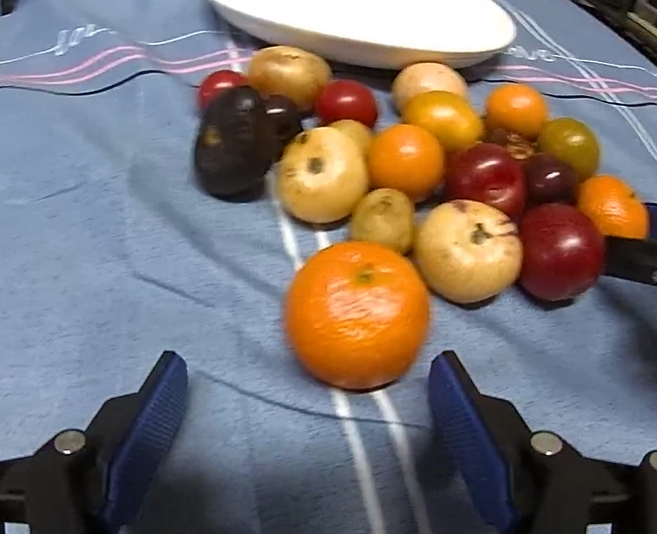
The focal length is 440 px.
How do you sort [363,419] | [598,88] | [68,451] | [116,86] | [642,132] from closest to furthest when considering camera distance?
[68,451], [363,419], [116,86], [642,132], [598,88]

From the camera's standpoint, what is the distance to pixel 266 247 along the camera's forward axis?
0.169 m

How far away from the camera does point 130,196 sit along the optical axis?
0.553ft

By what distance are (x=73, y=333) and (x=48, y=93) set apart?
17.4 centimetres

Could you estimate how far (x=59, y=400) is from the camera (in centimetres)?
11.8

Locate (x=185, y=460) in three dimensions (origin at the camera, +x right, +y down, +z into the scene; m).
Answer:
(-0.042, 0.059, 0.116)

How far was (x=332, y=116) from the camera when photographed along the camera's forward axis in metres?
0.208

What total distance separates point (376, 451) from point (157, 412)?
6.7 centimetres

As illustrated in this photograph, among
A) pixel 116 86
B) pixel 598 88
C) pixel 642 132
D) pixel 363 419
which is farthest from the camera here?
pixel 598 88

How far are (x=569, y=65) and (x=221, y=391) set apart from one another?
1.299 feet

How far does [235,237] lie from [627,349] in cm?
17.7

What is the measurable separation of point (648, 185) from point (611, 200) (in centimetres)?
11.1

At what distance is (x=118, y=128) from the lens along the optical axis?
0.655 feet

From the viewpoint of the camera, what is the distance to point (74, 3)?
30.6 cm

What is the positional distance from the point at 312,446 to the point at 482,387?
0.197 ft

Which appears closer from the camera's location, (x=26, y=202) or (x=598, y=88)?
(x=26, y=202)

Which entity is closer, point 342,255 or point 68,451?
point 68,451

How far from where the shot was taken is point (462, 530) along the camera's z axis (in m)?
0.111

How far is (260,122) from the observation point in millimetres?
165

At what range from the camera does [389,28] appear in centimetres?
30.6

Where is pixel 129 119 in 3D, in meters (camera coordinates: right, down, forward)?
(-0.107, -0.079, 0.206)

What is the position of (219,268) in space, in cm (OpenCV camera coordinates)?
(-4.0, 0.1, 15.5)

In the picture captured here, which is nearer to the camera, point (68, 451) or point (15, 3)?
point (68, 451)
